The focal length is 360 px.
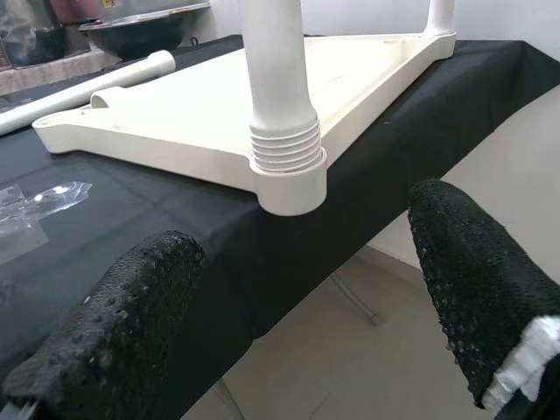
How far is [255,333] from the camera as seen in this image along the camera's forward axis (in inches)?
11.01

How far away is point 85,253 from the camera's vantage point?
0.846ft

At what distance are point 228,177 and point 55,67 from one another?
1.268 meters

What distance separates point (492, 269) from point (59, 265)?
0.272 meters

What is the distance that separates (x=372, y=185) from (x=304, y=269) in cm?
10.7

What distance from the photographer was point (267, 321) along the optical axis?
28.5 cm

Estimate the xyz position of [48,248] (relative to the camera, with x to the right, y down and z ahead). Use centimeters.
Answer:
(-17.7, 3.1, 26.9)

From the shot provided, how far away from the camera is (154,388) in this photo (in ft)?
0.233

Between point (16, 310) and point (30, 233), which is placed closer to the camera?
point (16, 310)

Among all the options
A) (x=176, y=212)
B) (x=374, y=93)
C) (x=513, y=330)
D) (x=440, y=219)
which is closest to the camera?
(x=513, y=330)

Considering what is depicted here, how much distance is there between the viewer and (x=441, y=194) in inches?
3.36

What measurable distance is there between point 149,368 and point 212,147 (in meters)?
0.238

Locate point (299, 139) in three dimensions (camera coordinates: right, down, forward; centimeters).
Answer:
(1.2, -4.5, 23.2)

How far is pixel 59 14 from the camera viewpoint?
128.3 cm

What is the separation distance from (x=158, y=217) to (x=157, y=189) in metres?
0.050

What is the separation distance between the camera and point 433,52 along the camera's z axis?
1.744 feet

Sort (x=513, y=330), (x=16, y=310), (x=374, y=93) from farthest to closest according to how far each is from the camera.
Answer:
1. (x=374, y=93)
2. (x=16, y=310)
3. (x=513, y=330)

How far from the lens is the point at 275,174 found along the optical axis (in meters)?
0.238

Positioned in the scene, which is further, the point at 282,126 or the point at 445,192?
the point at 282,126

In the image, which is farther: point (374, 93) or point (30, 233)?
point (374, 93)

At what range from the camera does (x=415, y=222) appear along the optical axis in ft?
0.307

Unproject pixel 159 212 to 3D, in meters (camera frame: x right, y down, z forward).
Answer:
(-0.100, 0.004, 0.292)
